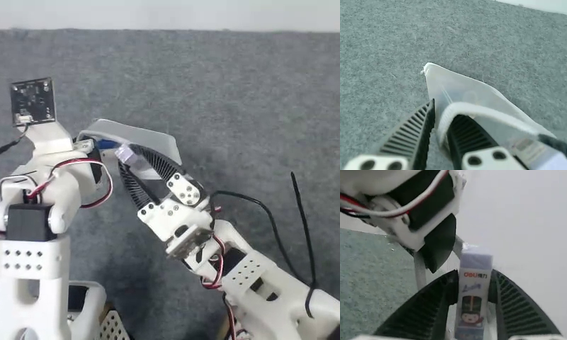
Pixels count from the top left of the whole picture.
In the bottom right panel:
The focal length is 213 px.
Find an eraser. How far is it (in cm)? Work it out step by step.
Location: (474, 298)
Endpoints: (458, 294), (487, 297)
Apparent size = √((487 − 458)² + (297 − 294)²) = 29 px
Real size ≈ 1.7 cm
Depth = focal length × real size ÷ apparent size = 213 × 1.7 ÷ 29 = 12.5 cm
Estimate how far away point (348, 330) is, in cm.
25.6
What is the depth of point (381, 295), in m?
0.344
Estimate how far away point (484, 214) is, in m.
0.565
